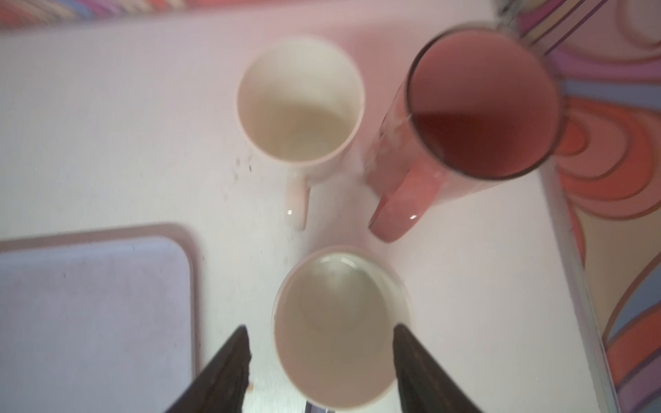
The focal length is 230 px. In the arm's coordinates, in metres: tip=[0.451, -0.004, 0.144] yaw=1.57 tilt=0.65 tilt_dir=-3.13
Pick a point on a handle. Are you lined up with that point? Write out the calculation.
Handle: at (402, 207)
Spot straight below the gripper: (316, 287)
Offset right in the image ≈ 0.049 m
Offset up in the image ≈ 0.055 m
Image right, in the arm's axes = (cos(yaw), sin(yaw)) = (cos(1.57), sin(1.57)) = (0.001, 1.000)
Image up, in the arm's axes = (-sin(yaw), cos(yaw)) = (-1.000, 0.001)
Move = offset right × image right + offset up × image up = 0.049 × (0.001, 1.000) + 0.055 × (-1.000, 0.001) = (-0.055, 0.049) m
Target = tip + move = (0.451, -0.004) + (-0.055, 0.049) = (0.396, 0.045) m
Length of the move = √((-0.055)² + 0.049²) = 0.074 m
Lined up (within 0.02 m)? 0.074 ≥ 0.02, so no
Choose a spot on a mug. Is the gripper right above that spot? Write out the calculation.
Mug: at (301, 89)
Spot straight below the gripper: (316, 287)
Offset right in the image ≈ -0.011 m
Offset up in the image ≈ 0.154 m
Image right, in the arm's axes = (cos(yaw), sin(yaw)) = (cos(1.57), sin(1.57)) = (0.001, 1.000)
Image up, in the arm's axes = (-sin(yaw), cos(yaw)) = (-1.000, 0.001)
Move = offset right × image right + offset up × image up = -0.011 × (0.001, 1.000) + 0.154 × (-1.000, 0.001) = (-0.154, -0.011) m
Target = tip + move = (0.451, -0.004) + (-0.154, -0.011) = (0.297, -0.015) m
Length of the move = √((-0.154)² + (-0.011)²) = 0.154 m
Lined up (within 0.02 m)? 0.154 ≥ 0.02, so no
